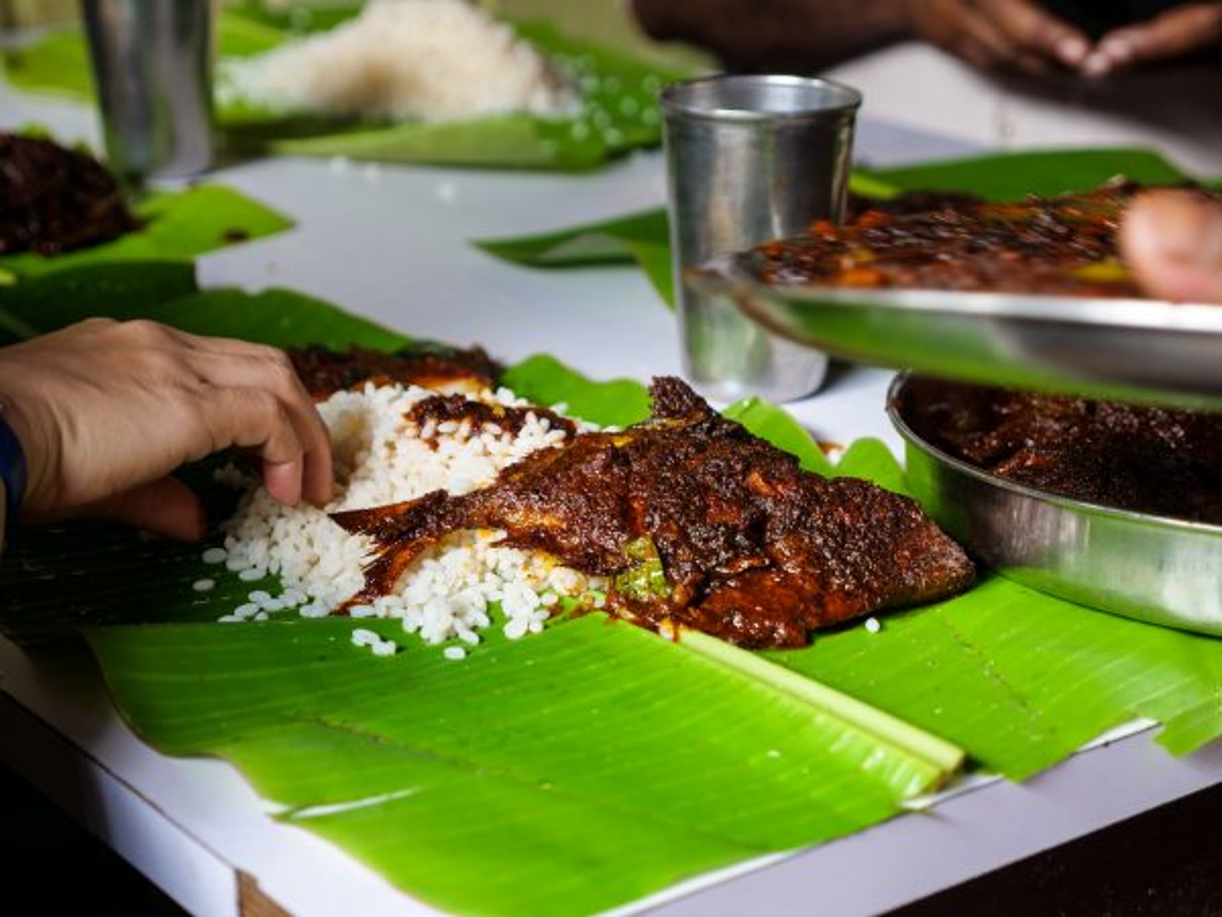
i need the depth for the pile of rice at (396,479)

Depth: 75.6 centimeters.

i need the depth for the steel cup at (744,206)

Depth: 85.6 centimeters.

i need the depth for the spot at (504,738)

Depth: 64.6 centimeters.

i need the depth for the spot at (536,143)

Depth: 121.2 centimeters.

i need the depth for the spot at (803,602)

Depth: 69.6 centimeters.

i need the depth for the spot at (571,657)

Depth: 68.3 centimeters.

